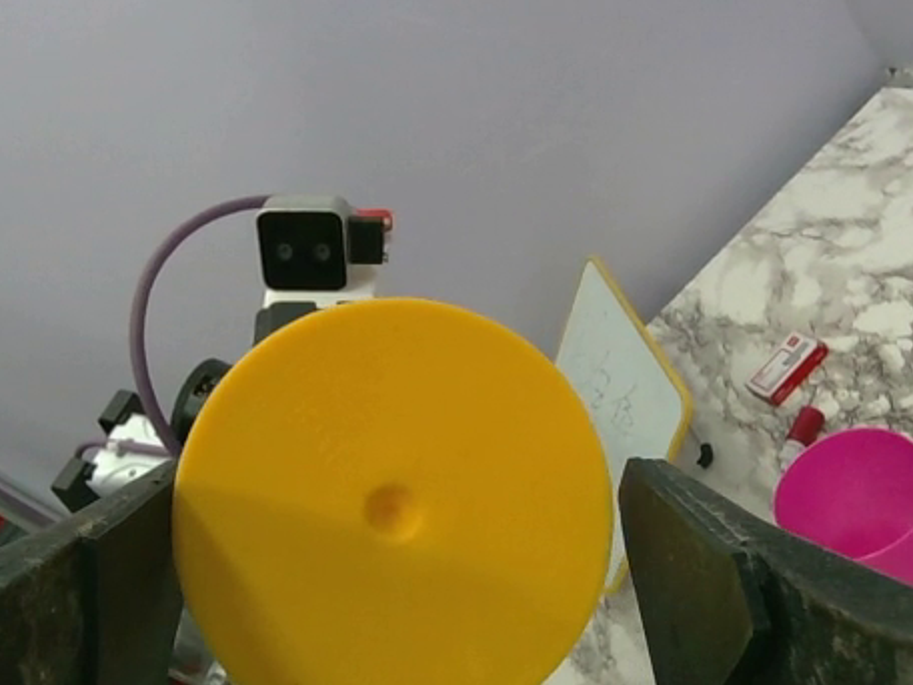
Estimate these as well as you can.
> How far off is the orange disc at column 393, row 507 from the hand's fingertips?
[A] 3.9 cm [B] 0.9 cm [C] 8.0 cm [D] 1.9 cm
[D] 1.9 cm
